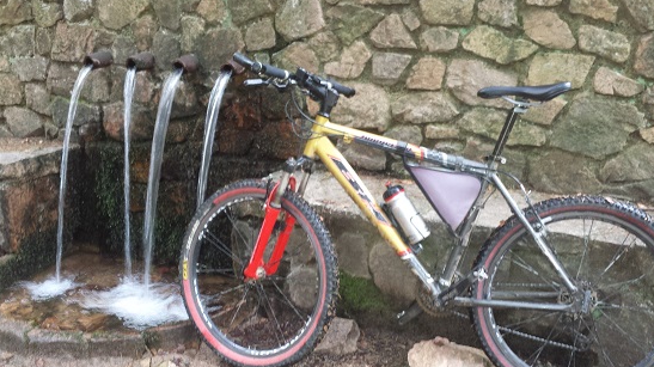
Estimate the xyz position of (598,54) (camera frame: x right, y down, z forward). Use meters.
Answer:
(1.37, -0.65, 3.09)

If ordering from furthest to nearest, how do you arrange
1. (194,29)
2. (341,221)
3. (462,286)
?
(194,29) → (341,221) → (462,286)

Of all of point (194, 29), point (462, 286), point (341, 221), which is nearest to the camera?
point (462, 286)

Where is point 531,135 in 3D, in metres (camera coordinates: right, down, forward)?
(1.10, -0.26, 3.29)

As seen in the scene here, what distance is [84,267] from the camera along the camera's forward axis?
13.5 ft

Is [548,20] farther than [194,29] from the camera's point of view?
No

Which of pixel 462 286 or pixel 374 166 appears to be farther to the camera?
pixel 374 166

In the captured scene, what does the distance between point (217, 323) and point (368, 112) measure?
145 cm

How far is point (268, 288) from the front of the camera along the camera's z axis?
11.0 feet

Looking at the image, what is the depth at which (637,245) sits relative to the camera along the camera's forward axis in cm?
267

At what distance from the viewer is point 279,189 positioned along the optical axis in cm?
270

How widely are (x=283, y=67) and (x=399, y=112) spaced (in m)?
0.76

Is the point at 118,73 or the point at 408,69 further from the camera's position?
the point at 118,73

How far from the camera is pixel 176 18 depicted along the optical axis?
152 inches

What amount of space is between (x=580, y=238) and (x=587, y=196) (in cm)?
31

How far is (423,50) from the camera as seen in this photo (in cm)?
337

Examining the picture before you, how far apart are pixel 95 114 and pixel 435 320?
2689 millimetres

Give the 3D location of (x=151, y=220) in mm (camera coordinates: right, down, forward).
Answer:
(-1205, 254, 4148)

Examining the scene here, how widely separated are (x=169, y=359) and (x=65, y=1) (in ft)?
8.46

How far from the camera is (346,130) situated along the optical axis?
265 cm

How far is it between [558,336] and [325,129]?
1.51 m

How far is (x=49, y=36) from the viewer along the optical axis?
4.21m

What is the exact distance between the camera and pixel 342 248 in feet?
10.4
